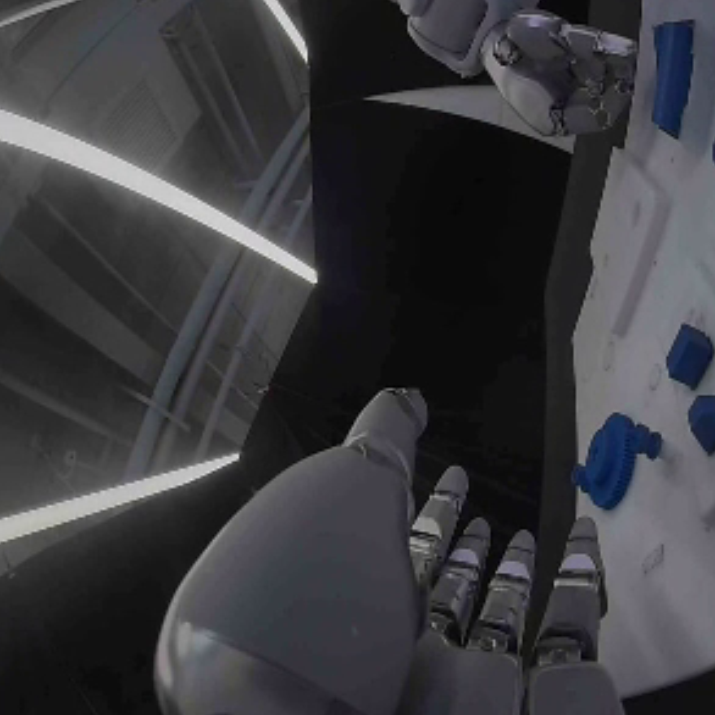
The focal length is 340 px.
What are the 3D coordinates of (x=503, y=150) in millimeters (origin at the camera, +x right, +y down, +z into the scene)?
(523, -614, 1065)

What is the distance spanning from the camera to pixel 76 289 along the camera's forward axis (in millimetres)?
1671

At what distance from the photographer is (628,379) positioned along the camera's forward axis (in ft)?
0.604

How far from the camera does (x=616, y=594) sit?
0.130 metres

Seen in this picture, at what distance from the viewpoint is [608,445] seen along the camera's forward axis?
16.8 centimetres

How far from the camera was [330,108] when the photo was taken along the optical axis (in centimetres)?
132.0

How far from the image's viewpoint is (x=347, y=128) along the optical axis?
1.341 metres

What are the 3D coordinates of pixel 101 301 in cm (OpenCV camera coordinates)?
(-172.6, -37.1, 184.2)

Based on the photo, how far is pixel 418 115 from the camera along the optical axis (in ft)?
3.801

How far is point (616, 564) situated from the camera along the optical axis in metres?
0.140

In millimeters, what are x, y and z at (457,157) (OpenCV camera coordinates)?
(383, -627, 1180)

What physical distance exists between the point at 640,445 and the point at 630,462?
0.042 ft

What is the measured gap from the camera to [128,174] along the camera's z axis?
123.2 centimetres
